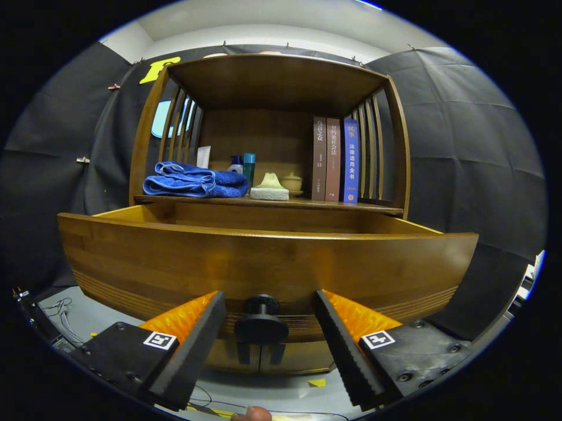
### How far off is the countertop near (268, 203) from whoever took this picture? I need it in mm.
Estimated at 311 millimeters.

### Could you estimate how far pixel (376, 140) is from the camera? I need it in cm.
42.3 centimeters, roughly.

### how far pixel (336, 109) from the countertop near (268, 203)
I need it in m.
Approximately 0.515 meters.

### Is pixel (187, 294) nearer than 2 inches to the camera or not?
No.

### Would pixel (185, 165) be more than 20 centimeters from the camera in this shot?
Yes.

